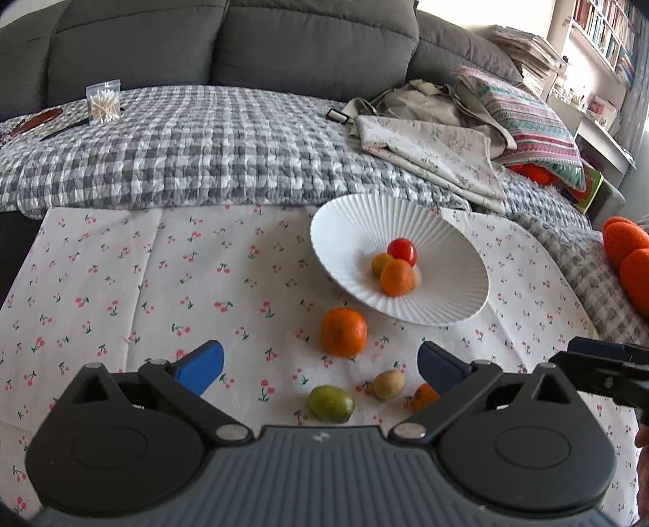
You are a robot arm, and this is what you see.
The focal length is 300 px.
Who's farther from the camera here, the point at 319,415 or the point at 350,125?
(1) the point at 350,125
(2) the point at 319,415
(1)

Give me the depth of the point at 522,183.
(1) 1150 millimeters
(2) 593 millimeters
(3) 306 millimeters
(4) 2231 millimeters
(2)

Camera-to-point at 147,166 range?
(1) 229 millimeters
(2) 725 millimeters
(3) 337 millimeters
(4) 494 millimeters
(3)

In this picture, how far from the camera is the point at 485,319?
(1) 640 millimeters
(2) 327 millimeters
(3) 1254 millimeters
(2)

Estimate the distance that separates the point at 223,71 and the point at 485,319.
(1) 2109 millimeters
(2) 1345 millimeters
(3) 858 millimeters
(3)

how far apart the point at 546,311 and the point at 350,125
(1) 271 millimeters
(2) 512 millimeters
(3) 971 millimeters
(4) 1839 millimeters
(2)

